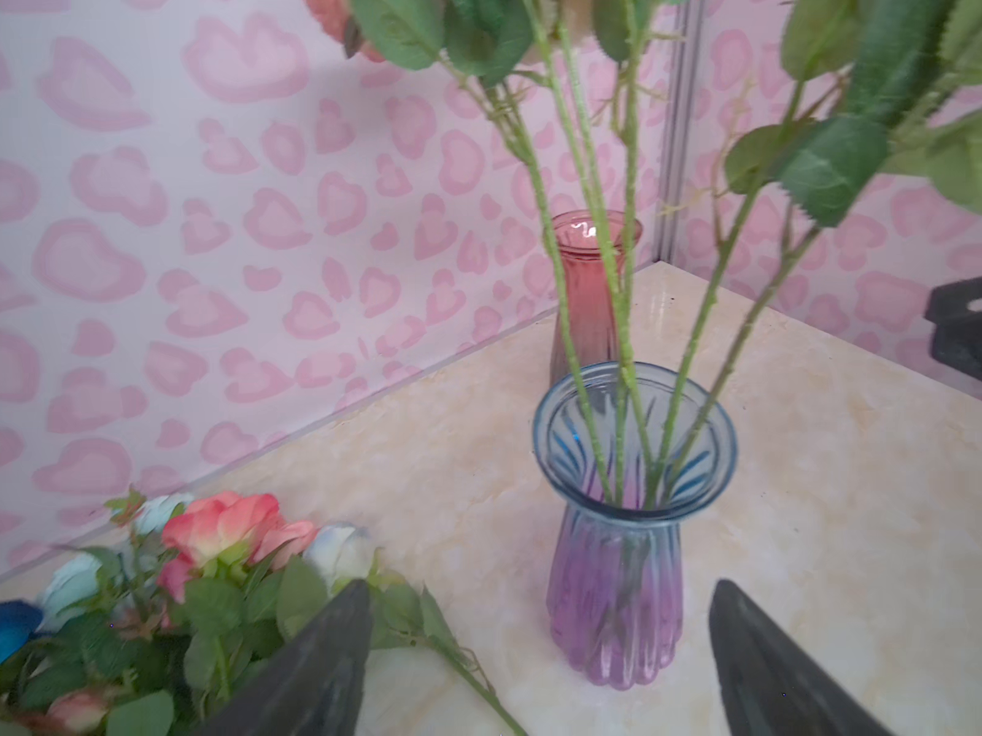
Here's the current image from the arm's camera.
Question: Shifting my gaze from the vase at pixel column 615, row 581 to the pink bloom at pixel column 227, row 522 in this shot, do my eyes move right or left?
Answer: left

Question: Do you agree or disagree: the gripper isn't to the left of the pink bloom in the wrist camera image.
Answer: agree

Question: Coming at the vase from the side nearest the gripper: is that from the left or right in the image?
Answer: left

